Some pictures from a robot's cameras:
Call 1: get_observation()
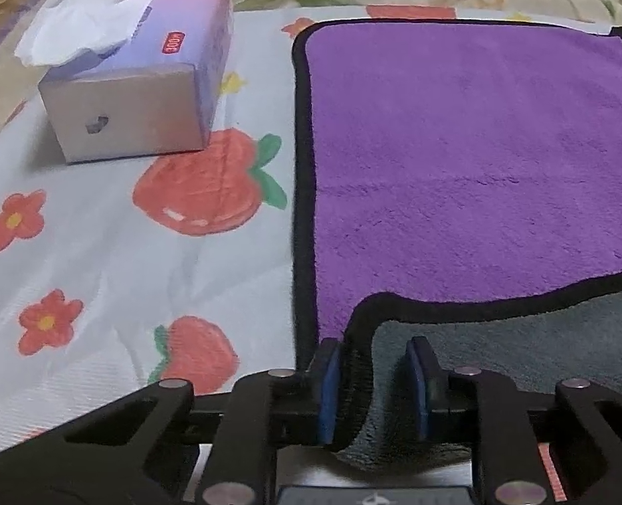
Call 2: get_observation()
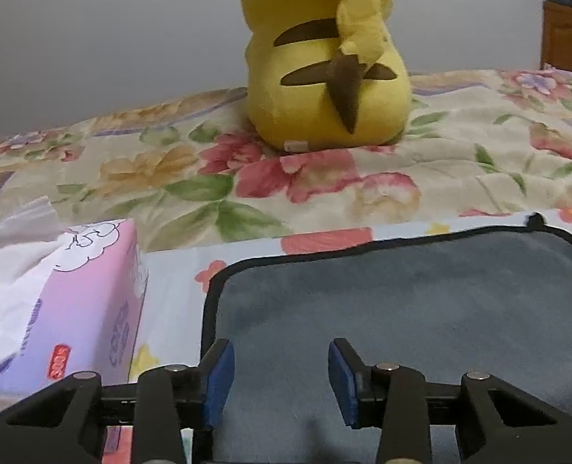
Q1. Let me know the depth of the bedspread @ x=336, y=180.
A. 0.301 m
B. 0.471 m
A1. B. 0.471 m

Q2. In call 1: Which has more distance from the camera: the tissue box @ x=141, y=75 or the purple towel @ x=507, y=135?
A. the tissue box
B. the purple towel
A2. B. the purple towel

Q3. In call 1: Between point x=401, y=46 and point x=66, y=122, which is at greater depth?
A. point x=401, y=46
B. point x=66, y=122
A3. A. point x=401, y=46

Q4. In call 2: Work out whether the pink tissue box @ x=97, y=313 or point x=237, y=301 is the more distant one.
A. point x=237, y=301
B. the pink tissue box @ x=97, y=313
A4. A. point x=237, y=301

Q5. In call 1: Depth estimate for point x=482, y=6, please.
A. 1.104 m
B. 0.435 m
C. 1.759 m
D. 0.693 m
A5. B. 0.435 m

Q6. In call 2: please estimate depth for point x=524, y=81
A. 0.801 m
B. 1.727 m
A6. A. 0.801 m

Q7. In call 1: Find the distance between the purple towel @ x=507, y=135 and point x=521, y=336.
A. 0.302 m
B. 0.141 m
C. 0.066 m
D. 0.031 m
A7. B. 0.141 m

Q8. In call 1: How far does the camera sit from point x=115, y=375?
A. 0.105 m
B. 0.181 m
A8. B. 0.181 m

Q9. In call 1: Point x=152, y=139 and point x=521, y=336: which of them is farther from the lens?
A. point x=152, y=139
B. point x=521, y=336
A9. A. point x=152, y=139

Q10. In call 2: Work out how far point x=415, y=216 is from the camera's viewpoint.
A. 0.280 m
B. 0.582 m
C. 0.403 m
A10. C. 0.403 m

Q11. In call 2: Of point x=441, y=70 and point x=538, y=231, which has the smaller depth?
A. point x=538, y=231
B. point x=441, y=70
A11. A. point x=538, y=231

